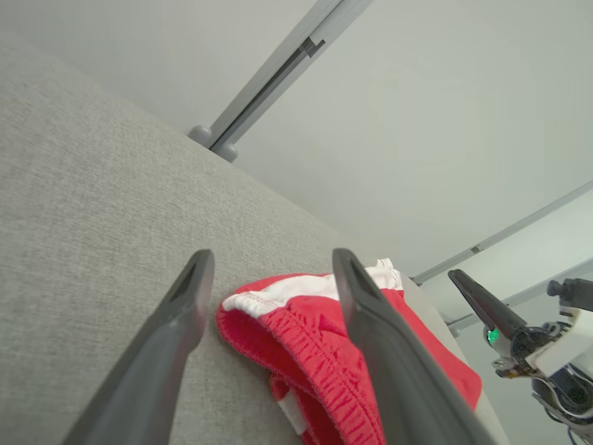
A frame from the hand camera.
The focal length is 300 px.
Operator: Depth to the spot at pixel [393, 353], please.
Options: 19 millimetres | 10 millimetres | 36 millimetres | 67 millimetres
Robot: 67 millimetres
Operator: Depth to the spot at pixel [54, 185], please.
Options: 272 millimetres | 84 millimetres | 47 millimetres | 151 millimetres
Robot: 151 millimetres
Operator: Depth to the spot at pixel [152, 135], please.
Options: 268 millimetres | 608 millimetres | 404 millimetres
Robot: 268 millimetres
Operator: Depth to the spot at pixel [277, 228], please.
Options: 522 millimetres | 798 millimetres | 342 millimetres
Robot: 342 millimetres
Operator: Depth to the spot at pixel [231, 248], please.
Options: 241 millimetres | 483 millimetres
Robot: 241 millimetres
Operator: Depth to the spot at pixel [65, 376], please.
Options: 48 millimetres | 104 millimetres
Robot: 104 millimetres
